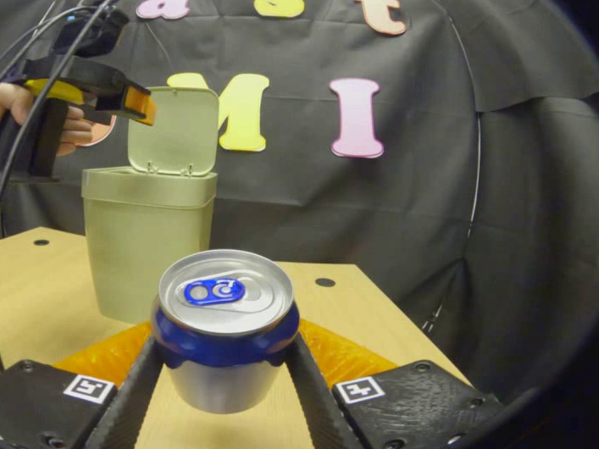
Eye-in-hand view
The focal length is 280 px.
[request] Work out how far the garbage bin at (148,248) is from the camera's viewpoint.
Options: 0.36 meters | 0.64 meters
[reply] 0.36 meters
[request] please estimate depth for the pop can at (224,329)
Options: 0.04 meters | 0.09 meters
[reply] 0.09 meters
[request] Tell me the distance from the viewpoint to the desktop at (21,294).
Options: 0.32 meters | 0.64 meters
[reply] 0.32 meters
